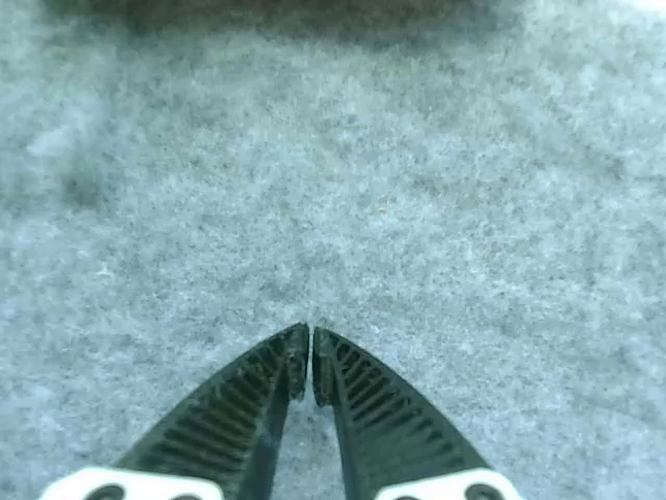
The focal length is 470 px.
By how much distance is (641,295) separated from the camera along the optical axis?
0.464ft

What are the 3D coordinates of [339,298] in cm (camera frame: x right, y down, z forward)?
(-0.1, 1.4, 13.7)

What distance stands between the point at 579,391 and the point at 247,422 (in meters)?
0.10

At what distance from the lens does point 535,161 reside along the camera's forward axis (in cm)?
14.5

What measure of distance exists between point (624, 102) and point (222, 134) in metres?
0.13

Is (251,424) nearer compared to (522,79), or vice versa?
(251,424)

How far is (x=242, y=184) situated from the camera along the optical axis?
140mm

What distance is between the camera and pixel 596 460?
133 mm

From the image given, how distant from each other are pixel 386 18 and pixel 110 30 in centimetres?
8.6

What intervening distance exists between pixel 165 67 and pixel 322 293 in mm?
84

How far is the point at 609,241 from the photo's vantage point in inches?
5.64

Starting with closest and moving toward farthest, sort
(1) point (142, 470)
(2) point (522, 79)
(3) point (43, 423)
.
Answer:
(1) point (142, 470) → (3) point (43, 423) → (2) point (522, 79)

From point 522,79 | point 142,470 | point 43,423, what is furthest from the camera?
point 522,79

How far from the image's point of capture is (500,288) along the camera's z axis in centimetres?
14.0

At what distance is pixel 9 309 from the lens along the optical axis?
13.2cm

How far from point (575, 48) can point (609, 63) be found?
1.2 cm

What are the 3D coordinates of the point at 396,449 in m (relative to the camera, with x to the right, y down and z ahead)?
(0.009, 0.035, 0.084)

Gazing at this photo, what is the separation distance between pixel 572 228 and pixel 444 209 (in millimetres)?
39

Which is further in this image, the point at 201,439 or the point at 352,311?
the point at 352,311

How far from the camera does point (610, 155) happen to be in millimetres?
147

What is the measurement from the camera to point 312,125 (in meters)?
0.14

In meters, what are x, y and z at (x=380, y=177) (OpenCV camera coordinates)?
(0.011, -0.022, 0.142)

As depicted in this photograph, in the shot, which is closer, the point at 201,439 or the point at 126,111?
the point at 201,439
